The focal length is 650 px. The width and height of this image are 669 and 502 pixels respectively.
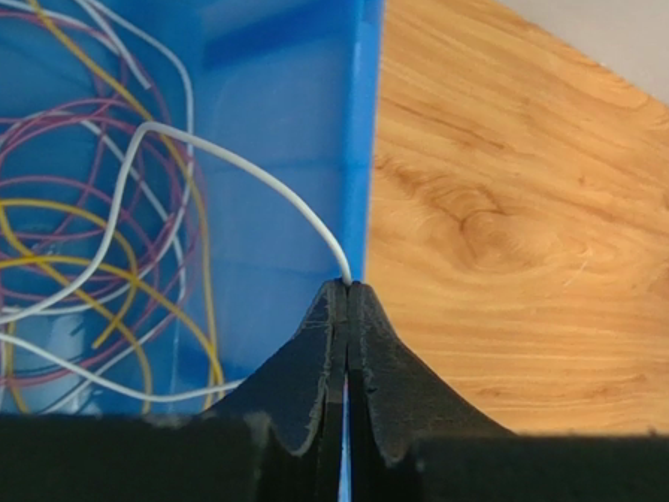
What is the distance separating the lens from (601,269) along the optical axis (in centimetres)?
52.0

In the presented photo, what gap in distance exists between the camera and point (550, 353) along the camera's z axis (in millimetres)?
481

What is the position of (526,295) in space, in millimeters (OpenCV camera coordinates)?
(137, 31, 458)

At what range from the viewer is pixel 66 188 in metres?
0.26

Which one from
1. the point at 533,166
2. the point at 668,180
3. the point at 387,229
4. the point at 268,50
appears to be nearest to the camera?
the point at 268,50

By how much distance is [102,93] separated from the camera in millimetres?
264

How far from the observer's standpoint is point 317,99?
22.1 cm

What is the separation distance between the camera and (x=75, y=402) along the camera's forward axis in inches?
10.42

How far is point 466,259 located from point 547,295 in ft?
0.32

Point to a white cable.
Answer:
[265,174]

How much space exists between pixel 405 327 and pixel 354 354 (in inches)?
11.31

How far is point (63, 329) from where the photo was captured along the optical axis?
10.20 inches

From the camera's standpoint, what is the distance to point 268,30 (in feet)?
0.81

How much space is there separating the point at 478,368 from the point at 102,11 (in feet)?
1.01

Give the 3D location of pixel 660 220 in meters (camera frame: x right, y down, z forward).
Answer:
(0.300, -0.028, 0.582)

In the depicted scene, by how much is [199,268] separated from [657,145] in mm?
471

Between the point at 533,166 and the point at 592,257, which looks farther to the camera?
the point at 592,257

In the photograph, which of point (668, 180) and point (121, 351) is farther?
point (668, 180)
